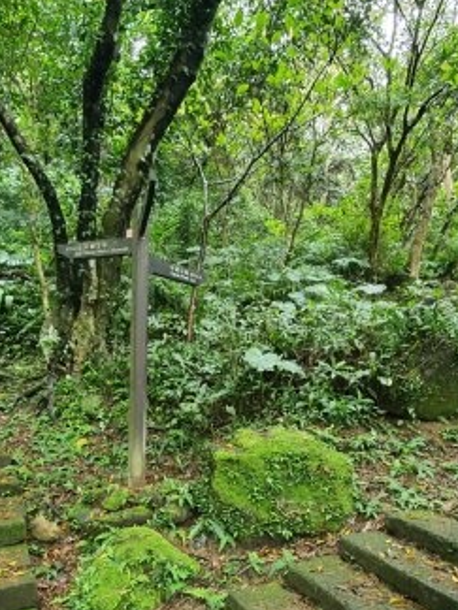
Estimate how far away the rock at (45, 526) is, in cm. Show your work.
Edge pixels: (29, 528), (61, 528)
Real size ≈ 26.1 cm
Size in the image = 61 - 29 = 32 px
Focal length ≈ 460 px
Distance from the camera = focal length × real size / size in the image = 460 × 26.1 / 32 = 375.2 cm
